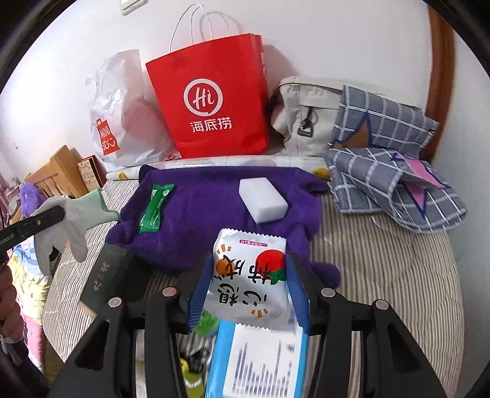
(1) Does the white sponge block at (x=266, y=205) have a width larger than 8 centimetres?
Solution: no
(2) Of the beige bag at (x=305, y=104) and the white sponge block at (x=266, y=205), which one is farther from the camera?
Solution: the beige bag
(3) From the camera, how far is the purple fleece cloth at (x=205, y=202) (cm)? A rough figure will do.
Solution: 34 centimetres
